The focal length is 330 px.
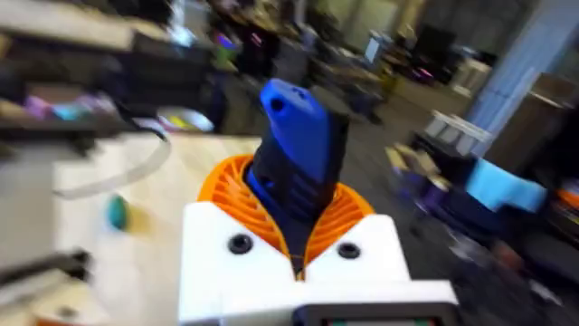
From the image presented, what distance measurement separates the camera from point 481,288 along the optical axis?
2298mm

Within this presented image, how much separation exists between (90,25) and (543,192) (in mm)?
2874

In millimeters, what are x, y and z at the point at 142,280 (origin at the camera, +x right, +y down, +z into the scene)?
(-232, 188, 509)

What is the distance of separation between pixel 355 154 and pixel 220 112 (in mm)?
2046

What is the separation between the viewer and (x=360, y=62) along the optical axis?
515.2cm

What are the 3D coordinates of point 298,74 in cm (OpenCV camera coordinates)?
(6.6, -116.5, 461.9)

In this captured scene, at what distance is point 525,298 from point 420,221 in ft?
2.918

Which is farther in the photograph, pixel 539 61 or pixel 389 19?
pixel 389 19

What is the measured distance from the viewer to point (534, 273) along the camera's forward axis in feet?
6.636

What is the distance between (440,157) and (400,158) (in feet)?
1.310

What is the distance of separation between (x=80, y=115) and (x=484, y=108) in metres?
4.523

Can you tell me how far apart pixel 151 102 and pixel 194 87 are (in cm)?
27.7

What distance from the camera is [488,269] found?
2498mm

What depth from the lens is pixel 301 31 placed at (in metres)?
4.796

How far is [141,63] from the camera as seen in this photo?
69.17 inches

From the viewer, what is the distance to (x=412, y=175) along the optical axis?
3092mm

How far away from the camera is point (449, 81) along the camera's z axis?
5917 mm

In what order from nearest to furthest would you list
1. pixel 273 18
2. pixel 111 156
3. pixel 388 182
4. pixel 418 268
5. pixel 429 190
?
pixel 111 156
pixel 418 268
pixel 429 190
pixel 388 182
pixel 273 18

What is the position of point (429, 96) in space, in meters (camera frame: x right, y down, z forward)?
(2.569, -1.168, 6.256)

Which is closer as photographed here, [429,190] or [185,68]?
[185,68]

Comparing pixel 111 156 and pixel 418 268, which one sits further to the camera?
pixel 418 268

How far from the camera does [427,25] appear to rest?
595.4 cm

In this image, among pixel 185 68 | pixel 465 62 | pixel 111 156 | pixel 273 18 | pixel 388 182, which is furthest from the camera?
pixel 465 62
